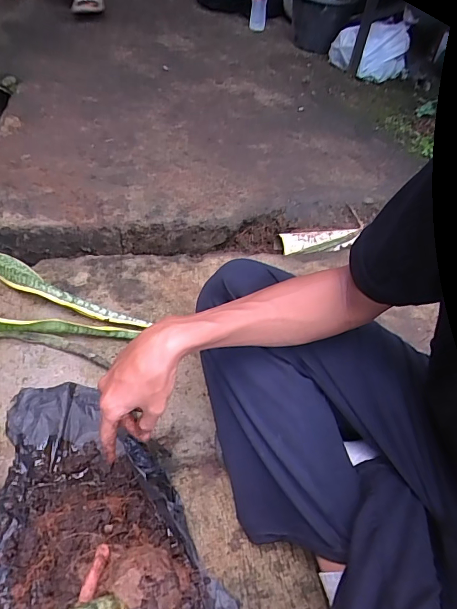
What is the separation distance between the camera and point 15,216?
37.82 inches

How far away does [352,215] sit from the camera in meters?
1.081

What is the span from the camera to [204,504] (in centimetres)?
57.7

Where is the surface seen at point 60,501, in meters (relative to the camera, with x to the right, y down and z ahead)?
(-0.218, 0.255, 0.535)

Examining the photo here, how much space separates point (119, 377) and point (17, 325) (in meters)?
0.359

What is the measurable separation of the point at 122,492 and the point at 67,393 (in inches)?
7.21

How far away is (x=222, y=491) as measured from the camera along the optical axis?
23.22 inches

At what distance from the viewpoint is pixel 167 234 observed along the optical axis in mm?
985

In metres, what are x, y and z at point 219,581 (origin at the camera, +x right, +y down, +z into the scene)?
(-0.012, 0.349, 0.521)

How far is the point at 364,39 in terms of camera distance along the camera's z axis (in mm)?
1449

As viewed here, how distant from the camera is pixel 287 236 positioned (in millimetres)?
1002

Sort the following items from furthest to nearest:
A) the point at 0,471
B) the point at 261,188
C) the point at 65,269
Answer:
1. the point at 261,188
2. the point at 65,269
3. the point at 0,471

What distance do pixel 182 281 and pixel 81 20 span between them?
4.947 feet

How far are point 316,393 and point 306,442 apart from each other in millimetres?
59

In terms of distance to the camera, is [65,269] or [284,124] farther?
[284,124]

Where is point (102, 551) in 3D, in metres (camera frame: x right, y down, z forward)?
(-0.108, 0.210, 0.352)

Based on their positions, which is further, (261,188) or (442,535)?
(261,188)

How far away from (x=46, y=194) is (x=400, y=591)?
1023mm

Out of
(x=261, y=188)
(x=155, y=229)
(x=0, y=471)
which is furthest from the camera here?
(x=261, y=188)

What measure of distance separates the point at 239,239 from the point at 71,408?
23.09 inches

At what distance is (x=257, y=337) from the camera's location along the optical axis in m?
0.451

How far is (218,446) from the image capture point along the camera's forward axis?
56.7 centimetres
